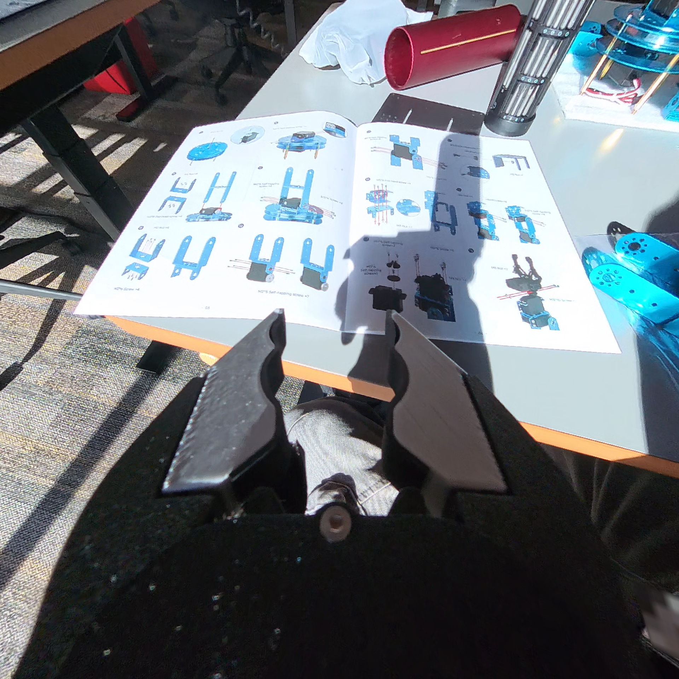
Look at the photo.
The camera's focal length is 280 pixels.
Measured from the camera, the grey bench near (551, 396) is 0.20 metres away.
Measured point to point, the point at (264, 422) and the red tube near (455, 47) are 0.53 metres apart.
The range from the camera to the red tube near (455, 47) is 0.38 metres.
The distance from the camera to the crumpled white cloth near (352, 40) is 0.36 metres.
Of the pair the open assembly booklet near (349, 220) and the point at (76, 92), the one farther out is the point at (76, 92).
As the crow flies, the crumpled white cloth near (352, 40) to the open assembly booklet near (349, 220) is 0.28 metres.
